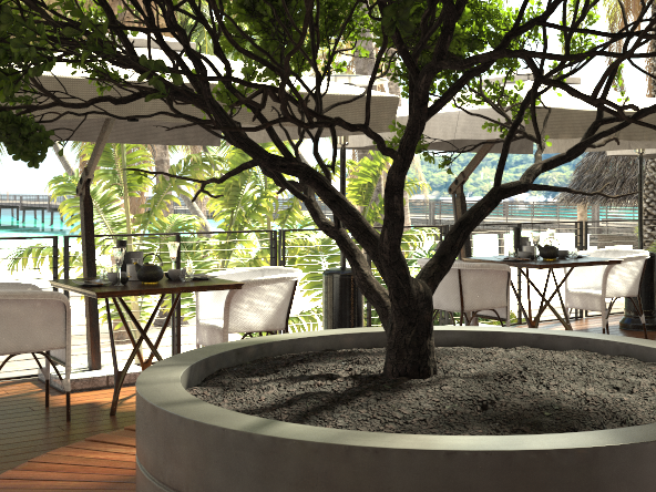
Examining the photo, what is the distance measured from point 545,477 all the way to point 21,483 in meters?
1.58

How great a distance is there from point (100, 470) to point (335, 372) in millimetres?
762

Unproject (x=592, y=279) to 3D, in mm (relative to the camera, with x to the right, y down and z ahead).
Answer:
(2326, 298, 8568)

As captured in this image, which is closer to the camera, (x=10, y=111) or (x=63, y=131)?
(x=10, y=111)

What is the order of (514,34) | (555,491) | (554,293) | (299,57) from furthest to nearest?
(554,293)
(299,57)
(514,34)
(555,491)

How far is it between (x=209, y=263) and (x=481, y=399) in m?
11.4

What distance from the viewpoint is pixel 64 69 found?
489 cm

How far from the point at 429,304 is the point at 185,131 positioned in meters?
5.43

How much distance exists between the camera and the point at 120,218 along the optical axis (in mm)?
13625

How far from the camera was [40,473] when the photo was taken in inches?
112

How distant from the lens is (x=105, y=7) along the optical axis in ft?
7.99

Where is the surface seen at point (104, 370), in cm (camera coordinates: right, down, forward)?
(-151, 84, 683)

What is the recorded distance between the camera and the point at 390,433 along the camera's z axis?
1911 mm

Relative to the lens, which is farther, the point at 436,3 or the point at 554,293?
the point at 554,293

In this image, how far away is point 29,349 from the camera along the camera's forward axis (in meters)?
5.61

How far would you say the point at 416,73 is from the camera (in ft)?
6.61

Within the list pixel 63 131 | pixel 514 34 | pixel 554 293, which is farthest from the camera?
pixel 554 293

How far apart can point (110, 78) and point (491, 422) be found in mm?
1769

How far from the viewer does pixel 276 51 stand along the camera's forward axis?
343 cm

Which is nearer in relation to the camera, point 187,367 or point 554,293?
point 187,367

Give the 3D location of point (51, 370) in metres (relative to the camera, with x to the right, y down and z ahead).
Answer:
(-1.88, 0.84, 6.87)

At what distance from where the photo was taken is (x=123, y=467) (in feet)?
9.50

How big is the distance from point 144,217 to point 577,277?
659 cm
